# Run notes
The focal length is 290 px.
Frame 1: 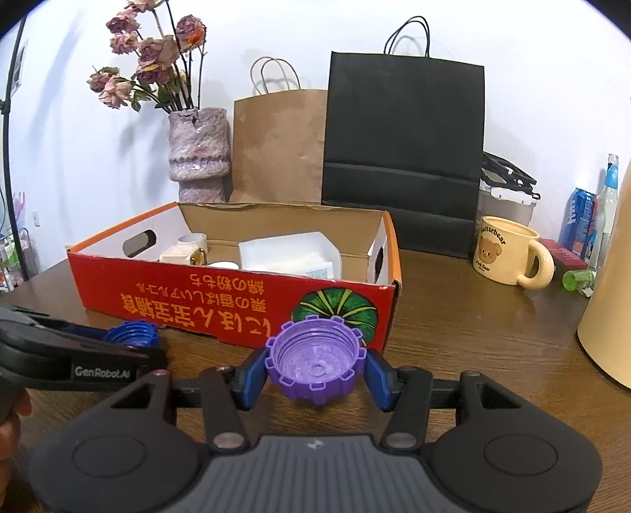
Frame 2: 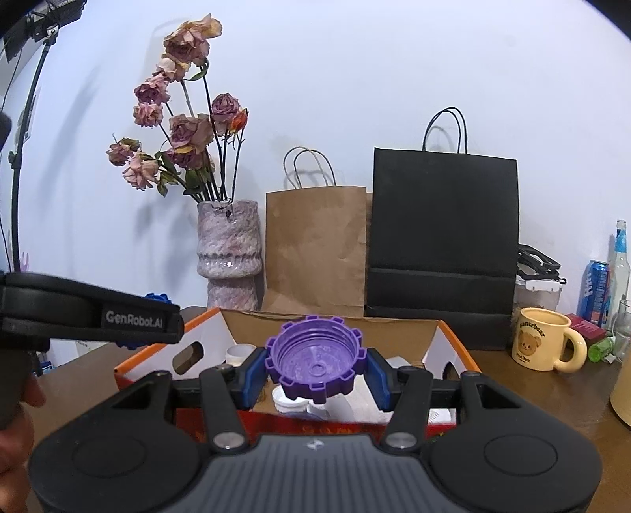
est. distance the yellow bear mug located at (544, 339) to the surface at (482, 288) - 14cm.
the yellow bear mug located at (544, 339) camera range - 33cm.
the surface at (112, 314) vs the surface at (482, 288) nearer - The surface at (112, 314).
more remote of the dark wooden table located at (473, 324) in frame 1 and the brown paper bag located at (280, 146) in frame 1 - The brown paper bag.
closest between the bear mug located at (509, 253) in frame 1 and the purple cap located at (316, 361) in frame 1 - The purple cap.
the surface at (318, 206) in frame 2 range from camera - 53cm.
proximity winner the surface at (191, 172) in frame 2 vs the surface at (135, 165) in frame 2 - The surface at (135, 165) in frame 2.
